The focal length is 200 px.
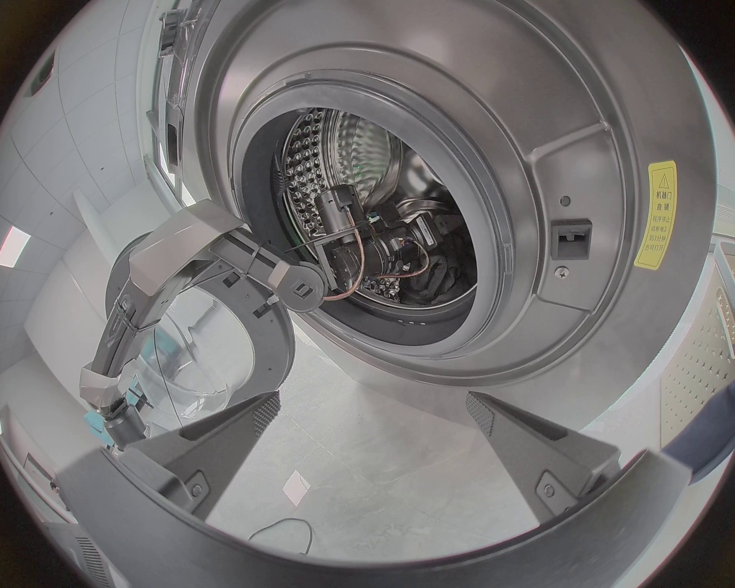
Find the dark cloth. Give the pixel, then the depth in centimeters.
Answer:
[440, 271], 31.0 centimeters

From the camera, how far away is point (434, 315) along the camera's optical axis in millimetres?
269

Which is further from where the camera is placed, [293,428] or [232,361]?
[293,428]

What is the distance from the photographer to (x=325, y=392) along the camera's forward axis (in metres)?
0.658

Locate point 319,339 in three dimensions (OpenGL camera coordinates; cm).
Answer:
(-10.9, -10.5, -44.0)

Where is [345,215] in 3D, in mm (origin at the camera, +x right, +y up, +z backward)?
(-25, 90, -220)

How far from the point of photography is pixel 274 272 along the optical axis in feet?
0.677

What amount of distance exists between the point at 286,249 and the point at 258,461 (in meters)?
0.759

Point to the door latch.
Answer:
[570, 239]

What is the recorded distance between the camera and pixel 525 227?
8.5cm

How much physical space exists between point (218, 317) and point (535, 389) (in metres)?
0.467

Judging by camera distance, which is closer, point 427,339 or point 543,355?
point 543,355

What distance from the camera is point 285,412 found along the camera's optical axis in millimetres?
659

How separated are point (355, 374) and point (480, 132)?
56.6 cm

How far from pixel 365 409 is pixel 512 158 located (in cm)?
63.3

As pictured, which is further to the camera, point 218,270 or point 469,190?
point 218,270

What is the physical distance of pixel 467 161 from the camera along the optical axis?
77mm

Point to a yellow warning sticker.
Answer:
(657, 214)

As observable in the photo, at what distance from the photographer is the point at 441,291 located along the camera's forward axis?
0.301 metres

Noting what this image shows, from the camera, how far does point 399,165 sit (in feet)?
1.145
